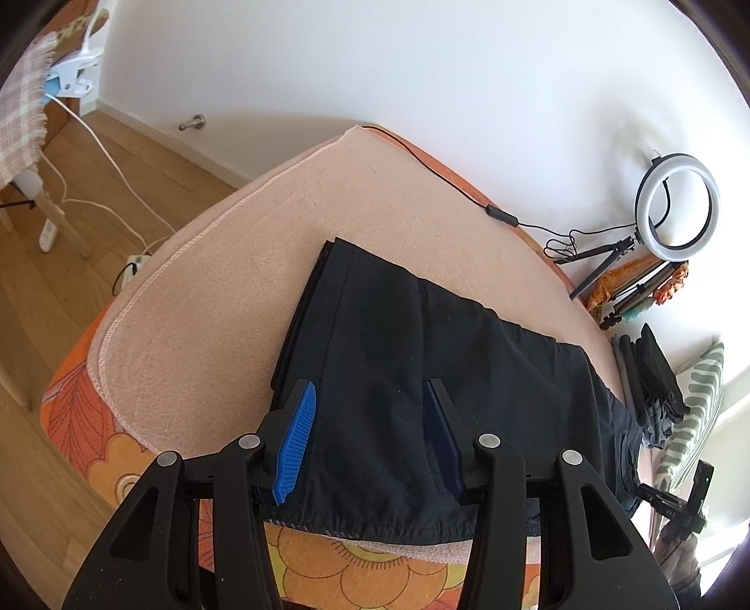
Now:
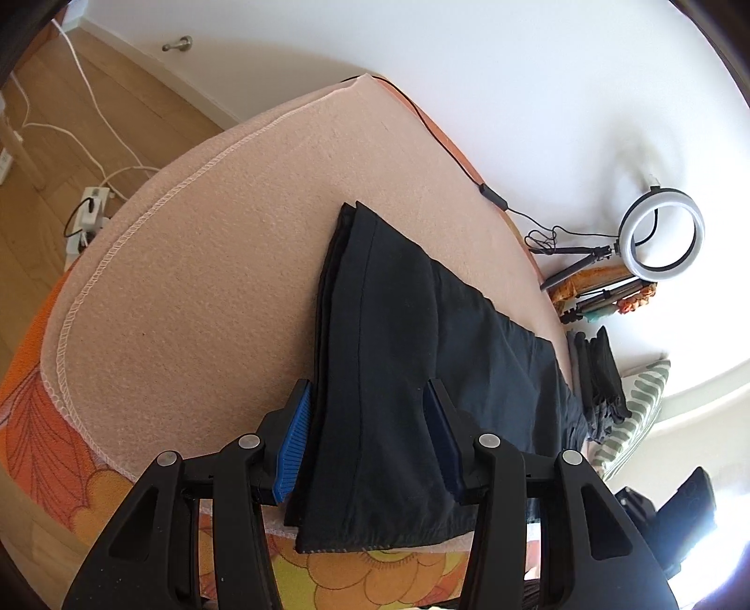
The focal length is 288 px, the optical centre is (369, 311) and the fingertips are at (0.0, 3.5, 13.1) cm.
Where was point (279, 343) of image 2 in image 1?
[263, 350]
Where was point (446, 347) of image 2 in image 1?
[434, 353]
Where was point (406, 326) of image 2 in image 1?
[379, 336]
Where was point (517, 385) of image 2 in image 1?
[534, 388]
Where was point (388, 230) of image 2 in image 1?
[367, 257]
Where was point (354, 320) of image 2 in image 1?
[326, 331]
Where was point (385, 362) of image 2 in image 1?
[355, 366]
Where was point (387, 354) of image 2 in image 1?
[358, 359]
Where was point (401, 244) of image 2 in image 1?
[381, 267]
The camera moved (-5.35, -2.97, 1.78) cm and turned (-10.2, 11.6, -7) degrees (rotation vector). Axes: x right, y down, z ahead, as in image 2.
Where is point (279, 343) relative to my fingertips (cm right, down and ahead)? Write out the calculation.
Same point in image 1: (263, 350)
Lens distortion: small
Without the rotation = (263, 350) rotated by (10.2, -11.6, 7) degrees = (190, 281)
Parallax in x = 190 - 279 = -89 px
Pixels from centre = 190 - 369 = -179 px
Depth = (focal length * move right - pixels from centre * move ahead) / parallax = (288 * (-5.35) - (-179) * 1.78) / (-89) = (-1540.8 - (-318.62)) / (-89) = -1222.18 / (-89) = 13.7 cm
Right of the camera ≈ -4.5 cm
Down from the camera ≈ 1.6 cm
From the fingertips = (right, down, depth) - fingertips = (-4.5, 1.6, 13.7) - (0.0, 3.5, 13.1) = (-4.5, -1.9, 0.6) cm
Between the fingers? maybe
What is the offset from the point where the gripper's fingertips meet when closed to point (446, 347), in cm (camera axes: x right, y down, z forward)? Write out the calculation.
Same point in image 1: (434, 353)
Lens distortion: small
Without the rotation = (434, 353) rotated by (10.2, -11.6, 7) degrees = (372, 305)
Parallax in x = 372 - 446 = -74 px
Pixels from centre = 372 - 369 = 3 px
Depth = (focal length * move right - pixels from centre * move ahead) / parallax = (288 * (-5.35) - 3 * 1.78) / (-74) = (-1540.8 - 5.34) / (-74) = -1546.14 / (-74) = 20.9 cm
Right of the camera = (x - centre x) * depth / focal length = (446 - 369) * 20.9 / 288 = 5.6 cm
Down from the camera = (y - centre y) * depth / focal length = (347 - 311) * 20.9 / 288 = 2.6 cm
From the fingertips = (right, down, depth) - fingertips = (5.6, 2.6, 20.9) - (0.0, 3.5, 13.1) = (5.6, -0.9, 7.8) cm
Between the fingers? no
